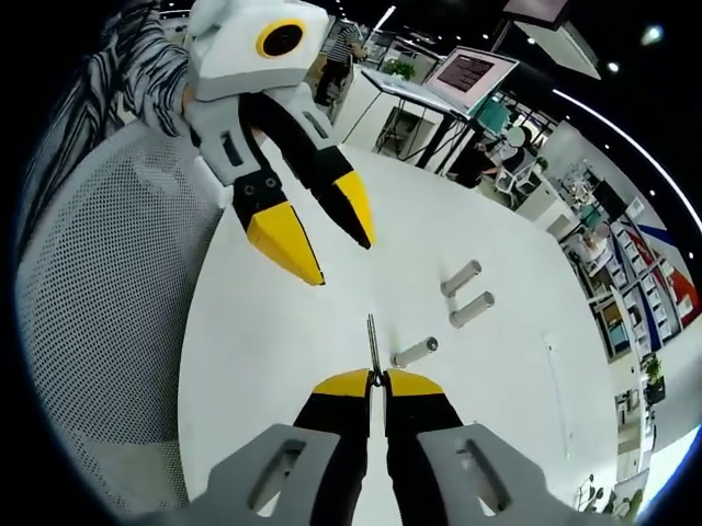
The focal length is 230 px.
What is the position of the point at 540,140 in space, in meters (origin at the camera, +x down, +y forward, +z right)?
(-3.184, 3.906, 4.361)

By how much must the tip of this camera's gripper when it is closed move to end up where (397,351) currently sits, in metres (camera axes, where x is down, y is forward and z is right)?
(0.028, 0.112, 0.030)

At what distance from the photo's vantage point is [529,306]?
1.288 ft

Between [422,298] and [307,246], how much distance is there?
0.709ft

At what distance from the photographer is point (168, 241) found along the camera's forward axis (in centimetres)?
17.3

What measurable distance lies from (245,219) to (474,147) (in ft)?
8.688

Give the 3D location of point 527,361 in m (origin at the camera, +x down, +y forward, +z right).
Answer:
(0.159, 0.302, 0.274)

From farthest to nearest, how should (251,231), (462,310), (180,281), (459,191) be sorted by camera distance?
1. (459,191)
2. (462,310)
3. (180,281)
4. (251,231)

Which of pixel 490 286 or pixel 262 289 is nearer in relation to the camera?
pixel 262 289

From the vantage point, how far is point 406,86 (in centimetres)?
50.0

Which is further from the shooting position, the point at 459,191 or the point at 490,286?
the point at 459,191

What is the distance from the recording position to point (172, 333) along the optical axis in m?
0.168

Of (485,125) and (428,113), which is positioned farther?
(428,113)

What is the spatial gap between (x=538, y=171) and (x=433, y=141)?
141.00 inches

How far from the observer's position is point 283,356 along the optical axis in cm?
19.1

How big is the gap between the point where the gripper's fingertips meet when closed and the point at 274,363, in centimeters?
10.7

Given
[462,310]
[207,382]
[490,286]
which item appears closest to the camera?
[207,382]

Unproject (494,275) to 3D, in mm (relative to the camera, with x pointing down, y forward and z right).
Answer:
(15, 395, 245)

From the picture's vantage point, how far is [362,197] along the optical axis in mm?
137

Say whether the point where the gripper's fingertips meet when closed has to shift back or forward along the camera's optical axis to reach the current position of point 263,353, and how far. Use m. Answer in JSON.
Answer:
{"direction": "forward", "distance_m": 0.060}

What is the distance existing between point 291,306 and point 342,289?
2.43 inches

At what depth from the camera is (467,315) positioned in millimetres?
270

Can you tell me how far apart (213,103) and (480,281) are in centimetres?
41.9

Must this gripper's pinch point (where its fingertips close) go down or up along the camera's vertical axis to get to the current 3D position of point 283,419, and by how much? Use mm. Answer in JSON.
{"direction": "down", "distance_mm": 67}

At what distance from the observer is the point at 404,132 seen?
2.168m

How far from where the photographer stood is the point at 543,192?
7.989 feet

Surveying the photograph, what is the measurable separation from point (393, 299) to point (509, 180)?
2519 millimetres
